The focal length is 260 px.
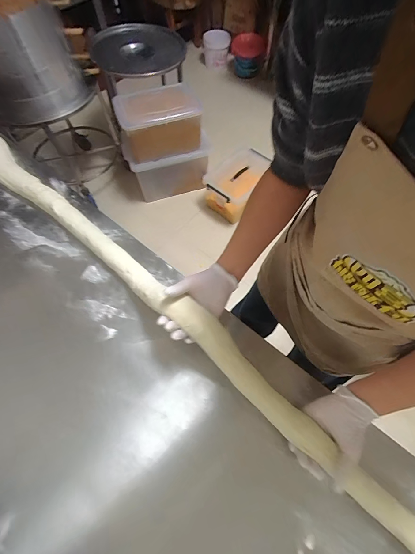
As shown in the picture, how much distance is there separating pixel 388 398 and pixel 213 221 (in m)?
1.394

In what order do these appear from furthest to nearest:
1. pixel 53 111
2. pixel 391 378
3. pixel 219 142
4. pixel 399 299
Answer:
pixel 219 142
pixel 53 111
pixel 391 378
pixel 399 299

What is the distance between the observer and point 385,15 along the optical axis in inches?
6.22

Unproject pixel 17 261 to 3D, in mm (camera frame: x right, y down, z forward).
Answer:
(-461, -37, 625)

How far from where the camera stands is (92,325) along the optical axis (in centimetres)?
55.8

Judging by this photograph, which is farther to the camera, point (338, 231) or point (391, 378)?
point (391, 378)

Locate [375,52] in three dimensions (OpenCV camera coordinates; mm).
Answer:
(114, -152, 174)

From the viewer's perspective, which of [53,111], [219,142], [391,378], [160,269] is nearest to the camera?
[391,378]

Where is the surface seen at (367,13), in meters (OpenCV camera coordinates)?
(0.099, -0.164, 0.160)

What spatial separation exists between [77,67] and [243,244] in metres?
1.554

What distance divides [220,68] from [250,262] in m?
2.312

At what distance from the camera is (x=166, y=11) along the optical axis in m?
1.896

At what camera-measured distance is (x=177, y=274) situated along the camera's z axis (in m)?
0.617

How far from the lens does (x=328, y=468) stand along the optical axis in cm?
39.4

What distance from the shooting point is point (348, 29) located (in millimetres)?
167

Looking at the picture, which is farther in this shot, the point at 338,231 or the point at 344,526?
the point at 344,526

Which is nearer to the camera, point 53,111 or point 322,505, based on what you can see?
point 322,505

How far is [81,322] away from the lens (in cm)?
56.4

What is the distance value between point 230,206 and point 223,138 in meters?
0.482

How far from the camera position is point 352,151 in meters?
0.230

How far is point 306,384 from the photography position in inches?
20.71

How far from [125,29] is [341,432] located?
217.0cm

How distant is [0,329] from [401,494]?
2.635 ft
